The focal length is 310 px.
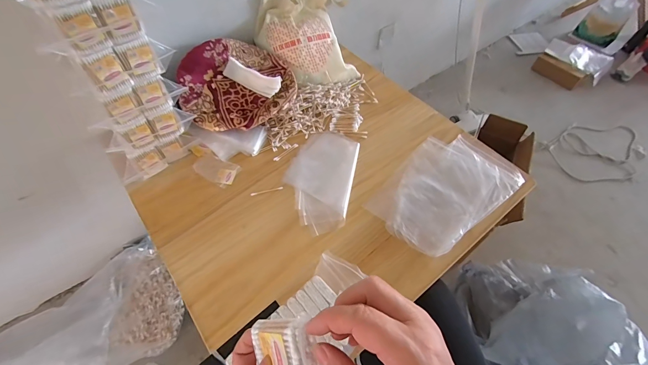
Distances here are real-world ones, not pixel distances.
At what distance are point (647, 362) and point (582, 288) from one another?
9.30 inches

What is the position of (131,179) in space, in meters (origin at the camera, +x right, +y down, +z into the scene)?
(-0.434, -0.007, 0.702)

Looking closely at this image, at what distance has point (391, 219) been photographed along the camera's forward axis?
0.664 m

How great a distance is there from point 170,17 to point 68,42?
0.339m

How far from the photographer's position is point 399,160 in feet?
2.500

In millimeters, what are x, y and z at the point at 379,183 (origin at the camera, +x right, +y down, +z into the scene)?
(130, 2, 730)

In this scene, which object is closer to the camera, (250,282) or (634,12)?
(250,282)

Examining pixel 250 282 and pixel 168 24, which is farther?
pixel 168 24

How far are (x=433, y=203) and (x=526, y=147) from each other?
55.5 centimetres

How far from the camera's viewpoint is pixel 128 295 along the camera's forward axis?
3.121 feet

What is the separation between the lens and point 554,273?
94.4 centimetres

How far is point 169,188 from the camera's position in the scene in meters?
0.715

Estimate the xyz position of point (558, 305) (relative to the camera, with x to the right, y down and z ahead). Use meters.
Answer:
(0.624, 0.328, 0.832)

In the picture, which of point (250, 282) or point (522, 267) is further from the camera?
point (522, 267)

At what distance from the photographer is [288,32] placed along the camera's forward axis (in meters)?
0.828

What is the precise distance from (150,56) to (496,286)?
108.9 centimetres

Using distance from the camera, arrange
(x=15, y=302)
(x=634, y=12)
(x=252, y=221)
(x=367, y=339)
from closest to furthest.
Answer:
(x=367, y=339) → (x=252, y=221) → (x=15, y=302) → (x=634, y=12)

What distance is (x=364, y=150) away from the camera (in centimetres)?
79.1

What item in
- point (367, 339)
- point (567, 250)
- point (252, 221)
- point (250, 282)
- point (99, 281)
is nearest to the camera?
point (367, 339)

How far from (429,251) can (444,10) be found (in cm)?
111.0

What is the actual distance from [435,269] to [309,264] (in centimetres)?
24.6

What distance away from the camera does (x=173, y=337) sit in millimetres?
932

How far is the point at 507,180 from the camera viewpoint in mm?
733
